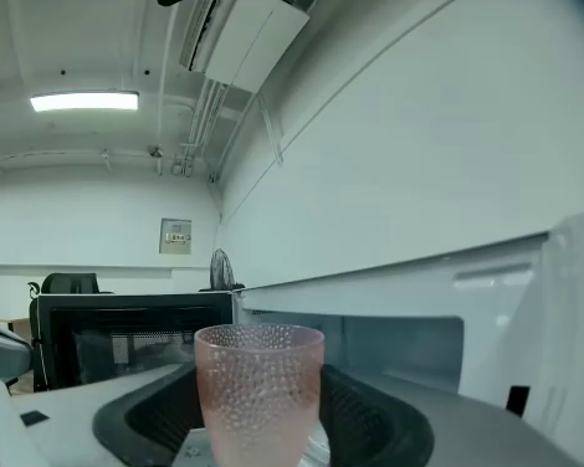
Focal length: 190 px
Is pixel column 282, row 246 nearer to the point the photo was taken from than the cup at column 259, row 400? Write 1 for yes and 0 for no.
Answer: 0
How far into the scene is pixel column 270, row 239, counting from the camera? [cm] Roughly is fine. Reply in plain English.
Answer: Pixel column 270, row 239 has a depth from the camera of 152cm.
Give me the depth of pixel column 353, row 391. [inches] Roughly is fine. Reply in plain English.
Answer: In this image, the depth of pixel column 353, row 391 is roughly 2in.
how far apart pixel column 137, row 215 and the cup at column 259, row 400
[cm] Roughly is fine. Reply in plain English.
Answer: In the real scene, pixel column 137, row 215 and the cup at column 259, row 400 are separated by 288cm, point to point.
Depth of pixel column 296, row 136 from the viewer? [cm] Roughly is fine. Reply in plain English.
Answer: Pixel column 296, row 136 is at a depth of 137cm.
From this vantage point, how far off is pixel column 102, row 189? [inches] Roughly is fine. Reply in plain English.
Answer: The estimated depth of pixel column 102, row 189 from the camera is 72in.
